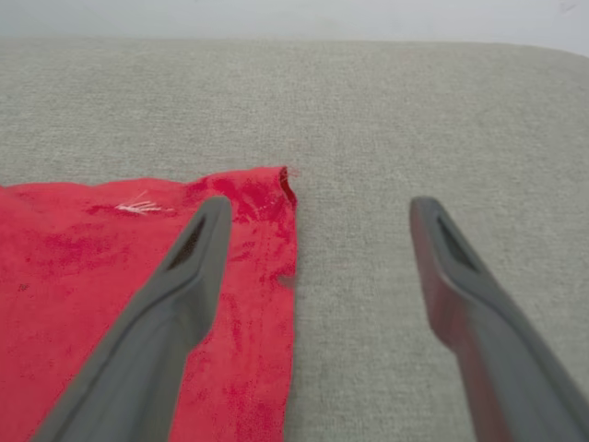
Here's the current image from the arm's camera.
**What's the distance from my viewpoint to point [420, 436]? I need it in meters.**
0.161m.

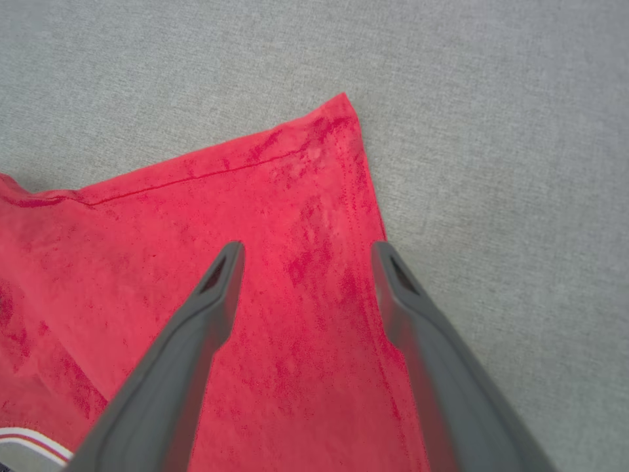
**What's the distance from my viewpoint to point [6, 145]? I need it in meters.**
0.225m.

